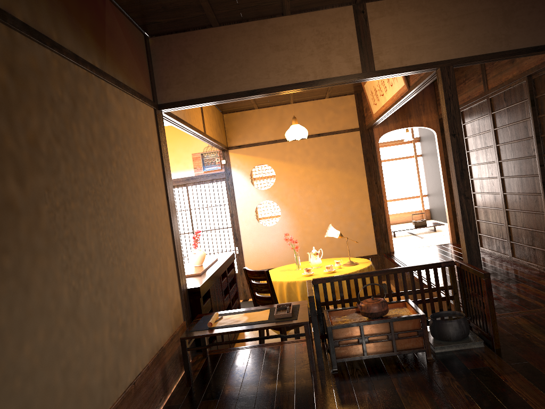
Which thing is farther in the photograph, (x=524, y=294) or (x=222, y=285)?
(x=222, y=285)

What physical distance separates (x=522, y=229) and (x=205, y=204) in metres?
6.00

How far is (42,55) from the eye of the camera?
2.08 m

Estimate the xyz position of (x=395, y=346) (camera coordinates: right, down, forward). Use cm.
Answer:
(80, 101, 306)

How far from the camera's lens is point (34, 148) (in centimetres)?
190

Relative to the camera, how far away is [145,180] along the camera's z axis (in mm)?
3256

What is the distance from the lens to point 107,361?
7.47 feet

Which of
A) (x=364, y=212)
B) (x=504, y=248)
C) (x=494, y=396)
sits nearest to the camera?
(x=494, y=396)

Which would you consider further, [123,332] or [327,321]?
[327,321]

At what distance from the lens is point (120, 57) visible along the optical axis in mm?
3090

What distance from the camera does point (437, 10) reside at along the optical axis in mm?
3693

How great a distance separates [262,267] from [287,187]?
1348 millimetres

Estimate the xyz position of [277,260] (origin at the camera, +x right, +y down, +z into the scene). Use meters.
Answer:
(0.07, 1.12, 7.65)

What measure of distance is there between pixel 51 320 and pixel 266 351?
213cm

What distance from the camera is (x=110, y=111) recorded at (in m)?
2.78

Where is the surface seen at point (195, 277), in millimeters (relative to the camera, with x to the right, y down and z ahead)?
(-725, 813, 4415)

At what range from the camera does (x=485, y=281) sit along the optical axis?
308cm

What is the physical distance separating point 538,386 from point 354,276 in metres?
1.46

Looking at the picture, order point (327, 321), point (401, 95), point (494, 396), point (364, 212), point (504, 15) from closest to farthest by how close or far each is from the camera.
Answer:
point (494, 396) < point (327, 321) < point (504, 15) < point (401, 95) < point (364, 212)

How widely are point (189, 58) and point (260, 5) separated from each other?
0.72 meters

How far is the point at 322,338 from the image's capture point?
3.69 metres

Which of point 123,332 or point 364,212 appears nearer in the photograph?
point 123,332

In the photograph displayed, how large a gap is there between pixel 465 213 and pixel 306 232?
4.09 m
